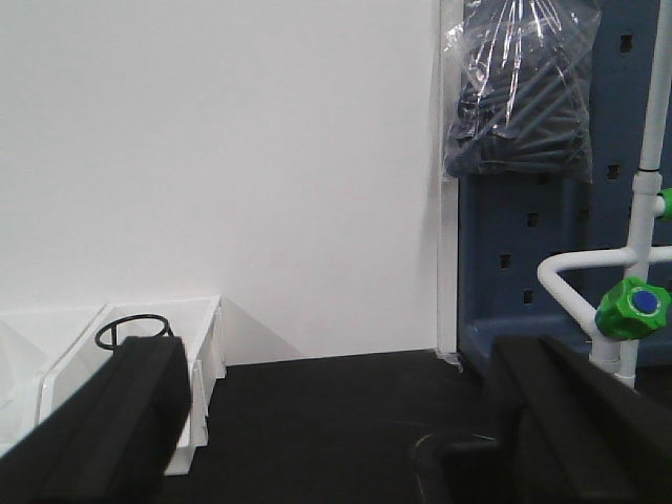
Tell me the distance from the viewpoint to point column 368, row 89. In cm, please. Roughly is fine. Digits only.
66
What distance separates point column 607, row 263 from point column 368, row 89 (cm)? Roughly is fine. Digits only.
35
Which object, point column 107, row 264 or point column 607, row 263, has more distance to the camera?
point column 107, row 264
Please identify which of point column 374, row 469 and point column 549, row 315 is nearest the camera.
point column 374, row 469
At what distance from the camera does point column 351, row 48 appear (cm)? Roughly is fine. Digits only.
65
